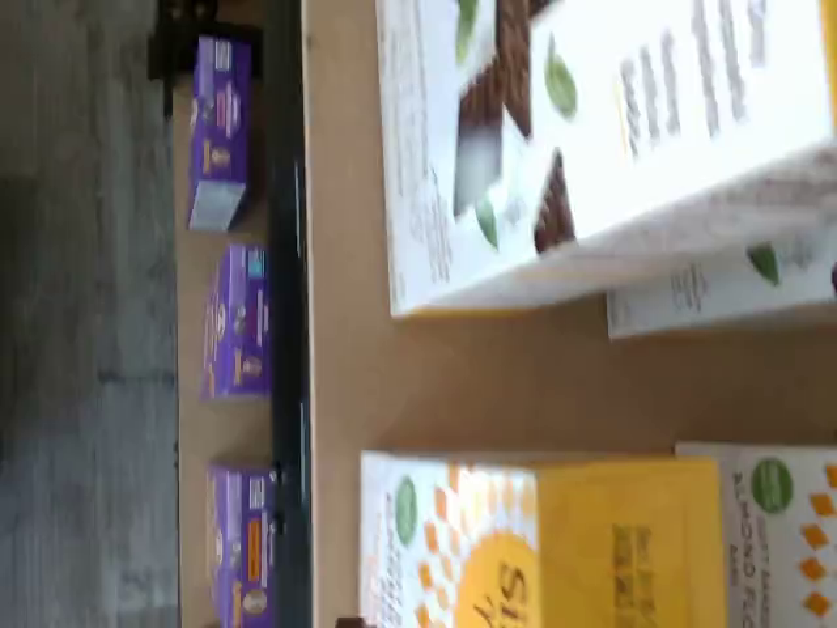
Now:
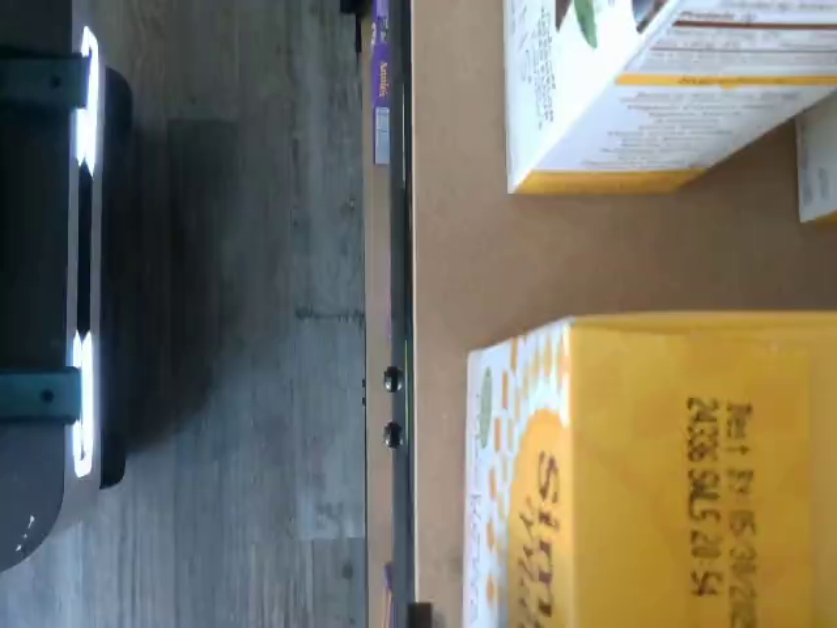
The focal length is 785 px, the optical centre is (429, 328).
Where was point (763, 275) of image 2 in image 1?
[583, 379]
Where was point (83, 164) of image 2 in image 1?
out of view
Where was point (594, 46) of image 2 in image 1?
[495, 248]
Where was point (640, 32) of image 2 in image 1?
[539, 254]
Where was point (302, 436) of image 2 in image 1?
[106, 505]
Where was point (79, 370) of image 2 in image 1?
out of view
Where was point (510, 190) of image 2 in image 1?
[394, 312]
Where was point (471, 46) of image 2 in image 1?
[362, 196]
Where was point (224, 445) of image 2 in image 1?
[17, 520]
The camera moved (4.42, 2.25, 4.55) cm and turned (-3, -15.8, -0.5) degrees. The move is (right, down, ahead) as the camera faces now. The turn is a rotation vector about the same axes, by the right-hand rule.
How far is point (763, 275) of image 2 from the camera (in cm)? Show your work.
Match in image 1: (583, 379)
Lens distortion: small
Corrected for the turn = (583, 379) rotated by (3, 15.8, 0.5) degrees = (826, 343)
Shift in y = 343 - 275 = 68 px
Pixels from centre = 343 - 328 = 15 px
Depth = (focal length × move down - pixels from centre × move ahead) / shift = (785 × 2.25 - 15 × 4.55) / 68 = (1766.25 - 68.25) / 68 = 1698 / 68 = 25.0 cm
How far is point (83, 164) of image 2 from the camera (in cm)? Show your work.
Match in image 1: out of view, so can't triangulate
Depth by eye ≈ 64.9 cm
